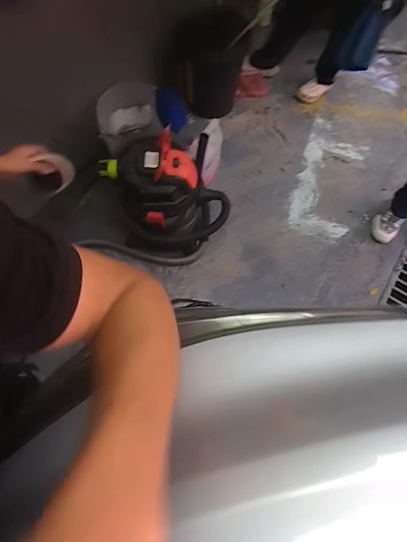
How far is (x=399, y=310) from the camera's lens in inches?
16.99

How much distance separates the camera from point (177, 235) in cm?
135.4

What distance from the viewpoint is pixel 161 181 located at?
1148 millimetres

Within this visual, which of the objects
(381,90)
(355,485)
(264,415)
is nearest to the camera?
(355,485)

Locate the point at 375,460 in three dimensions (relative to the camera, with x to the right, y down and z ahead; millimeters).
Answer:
(148, 164, 293)

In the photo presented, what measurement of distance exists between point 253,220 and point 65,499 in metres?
1.575

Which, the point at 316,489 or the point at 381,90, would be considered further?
the point at 381,90

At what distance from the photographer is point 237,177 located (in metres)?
1.672

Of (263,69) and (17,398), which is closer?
(17,398)

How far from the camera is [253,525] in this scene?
287 mm

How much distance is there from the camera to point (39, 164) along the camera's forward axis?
0.832 meters

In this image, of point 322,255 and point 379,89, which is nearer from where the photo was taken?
point 322,255

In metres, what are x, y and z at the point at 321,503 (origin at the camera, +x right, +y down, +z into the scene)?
(0.099, 0.195, 0.284)

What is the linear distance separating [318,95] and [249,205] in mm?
932

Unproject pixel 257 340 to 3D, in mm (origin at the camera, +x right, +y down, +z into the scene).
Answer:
(66, 86, 419)

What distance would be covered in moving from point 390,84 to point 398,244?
1266 millimetres

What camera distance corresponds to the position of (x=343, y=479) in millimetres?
289

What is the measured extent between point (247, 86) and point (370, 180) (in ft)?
2.855

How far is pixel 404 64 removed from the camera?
2.253 m

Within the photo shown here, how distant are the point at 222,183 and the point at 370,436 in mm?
1453

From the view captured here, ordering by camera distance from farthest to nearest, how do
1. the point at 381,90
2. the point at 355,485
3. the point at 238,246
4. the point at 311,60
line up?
the point at 381,90
the point at 311,60
the point at 238,246
the point at 355,485

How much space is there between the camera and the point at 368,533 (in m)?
0.273

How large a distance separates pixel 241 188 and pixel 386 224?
0.704 meters
